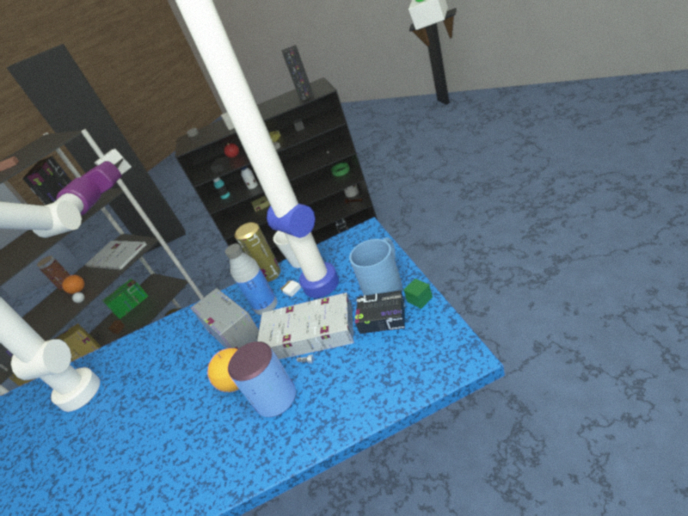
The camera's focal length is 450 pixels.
At what distance from the camera does the mug at (379, 273) appear? -> 80.0 cm
Measure the straight-line distance from the box at (225, 320) to the mug at (379, 273). -> 30.2 cm
Looking at this photo, is the box at (225, 320) or the can at (261, 378) farther from where the picture was taken? -> The box
Between the can at (261, 378) and the spot at (586, 502), how far is it? -> 107.7 cm
I'm trying to figure out if the spot at (586, 502) or the spot at (303, 94) is closer to the camera. Which? -> The spot at (586, 502)
What's the range from the camera to the spot at (46, 506)? -> 73.3 cm
Quick check: how far is the spot at (271, 392) from the spot at (402, 324)? -> 24.9 cm
